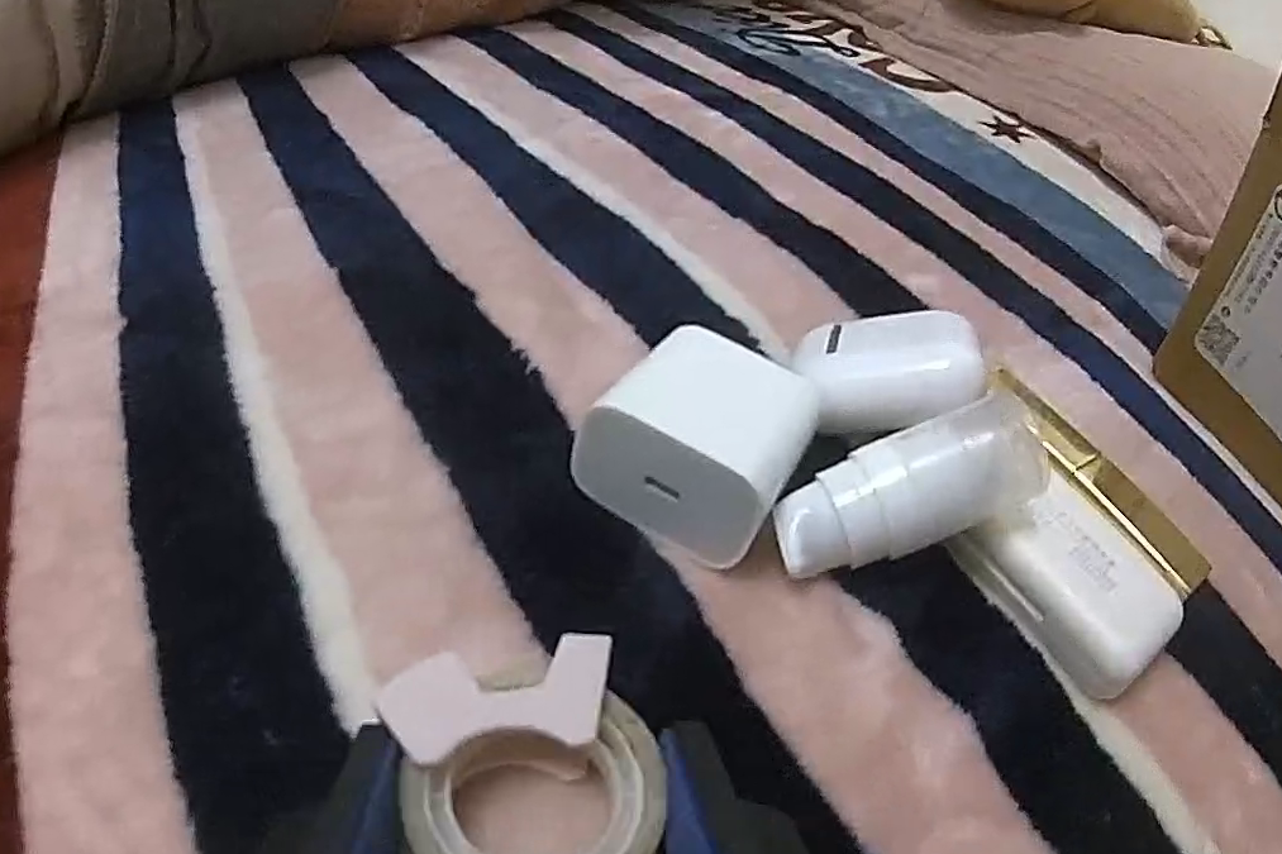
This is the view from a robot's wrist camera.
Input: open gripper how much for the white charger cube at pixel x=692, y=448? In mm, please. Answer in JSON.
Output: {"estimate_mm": 39}
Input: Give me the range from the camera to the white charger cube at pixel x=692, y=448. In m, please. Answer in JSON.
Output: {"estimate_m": 0.146}
